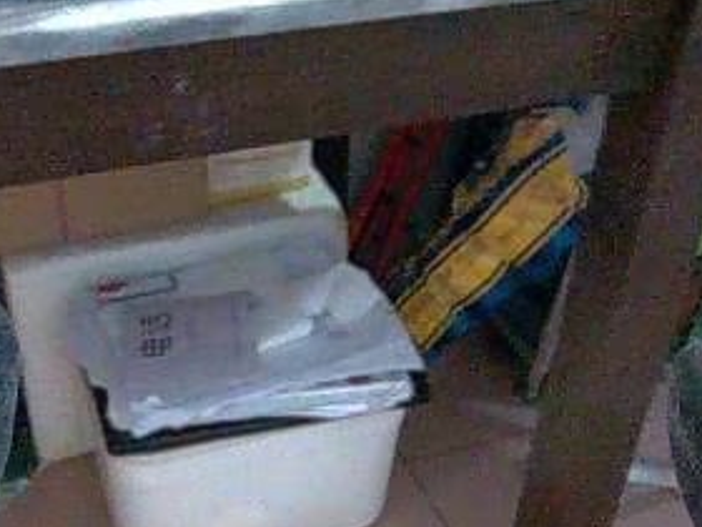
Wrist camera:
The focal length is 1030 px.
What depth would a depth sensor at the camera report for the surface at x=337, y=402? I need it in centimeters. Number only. 98.6
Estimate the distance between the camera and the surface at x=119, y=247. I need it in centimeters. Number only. 105.1
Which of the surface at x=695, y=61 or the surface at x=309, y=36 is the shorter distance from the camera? surface at x=309, y=36
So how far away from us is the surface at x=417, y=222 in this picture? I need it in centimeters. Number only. 127.6
